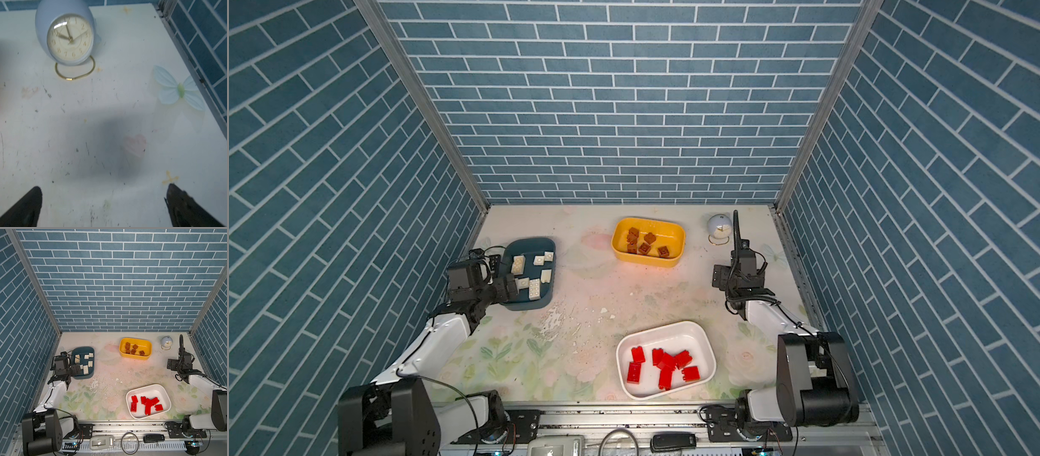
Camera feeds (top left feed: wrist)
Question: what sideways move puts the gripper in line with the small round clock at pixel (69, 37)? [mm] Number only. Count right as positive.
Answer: -46

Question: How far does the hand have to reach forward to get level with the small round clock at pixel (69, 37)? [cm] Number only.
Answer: 15.2

